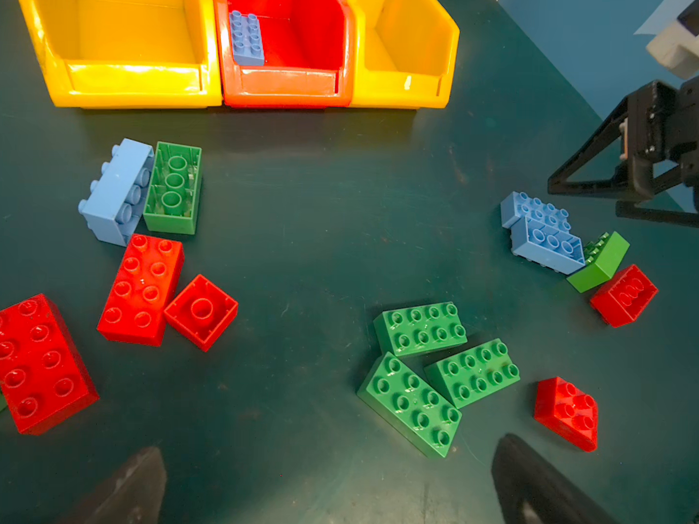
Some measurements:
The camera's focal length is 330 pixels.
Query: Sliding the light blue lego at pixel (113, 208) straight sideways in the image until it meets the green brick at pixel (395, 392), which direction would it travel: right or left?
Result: right
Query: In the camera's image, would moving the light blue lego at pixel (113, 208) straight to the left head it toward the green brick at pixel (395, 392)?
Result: no
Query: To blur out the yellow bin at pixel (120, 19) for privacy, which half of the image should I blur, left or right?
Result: left
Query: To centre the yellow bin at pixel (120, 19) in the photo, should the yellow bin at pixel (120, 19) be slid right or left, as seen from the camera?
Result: right
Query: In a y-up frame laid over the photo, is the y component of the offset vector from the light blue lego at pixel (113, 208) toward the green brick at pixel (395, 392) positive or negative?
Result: negative
